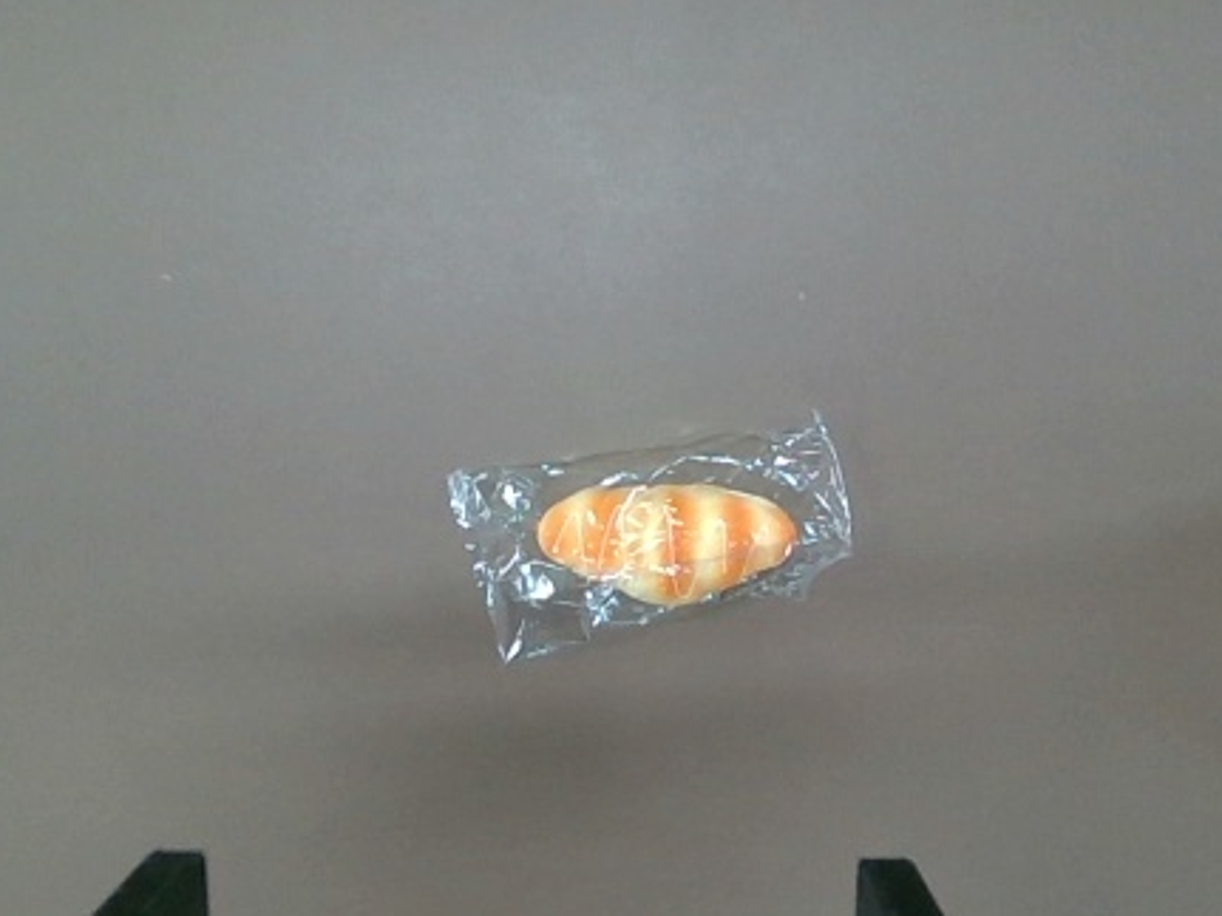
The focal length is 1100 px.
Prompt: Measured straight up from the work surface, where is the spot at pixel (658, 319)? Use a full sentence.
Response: Relative to the work surface, the height of the spot at pixel (658, 319) is 0 millimeters.

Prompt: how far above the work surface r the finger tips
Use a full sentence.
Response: The tool tip's height over the work surface is 423 millimeters.

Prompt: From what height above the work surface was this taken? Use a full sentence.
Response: The camera is 579 millimeters above the work surface.

